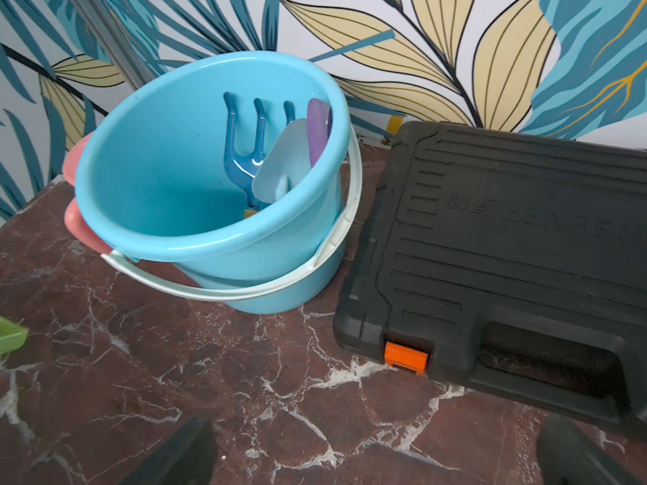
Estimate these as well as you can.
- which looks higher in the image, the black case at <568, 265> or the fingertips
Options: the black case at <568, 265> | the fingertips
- the black case at <568, 265>
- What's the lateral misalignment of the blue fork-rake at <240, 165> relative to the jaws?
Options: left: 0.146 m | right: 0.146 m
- left: 0.146 m
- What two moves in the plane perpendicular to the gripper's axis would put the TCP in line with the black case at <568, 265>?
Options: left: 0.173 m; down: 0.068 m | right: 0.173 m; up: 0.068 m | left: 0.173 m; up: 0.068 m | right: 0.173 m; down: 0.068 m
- right: 0.173 m; down: 0.068 m
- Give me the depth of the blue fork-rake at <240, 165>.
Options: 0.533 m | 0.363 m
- 0.363 m
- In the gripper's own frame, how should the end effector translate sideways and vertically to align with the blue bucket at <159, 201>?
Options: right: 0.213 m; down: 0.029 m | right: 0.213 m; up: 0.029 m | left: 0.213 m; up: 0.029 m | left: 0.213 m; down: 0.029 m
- left: 0.213 m; down: 0.029 m
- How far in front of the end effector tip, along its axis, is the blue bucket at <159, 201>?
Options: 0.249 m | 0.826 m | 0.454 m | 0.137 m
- 0.249 m
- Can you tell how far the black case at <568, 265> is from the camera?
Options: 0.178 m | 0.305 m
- 0.305 m
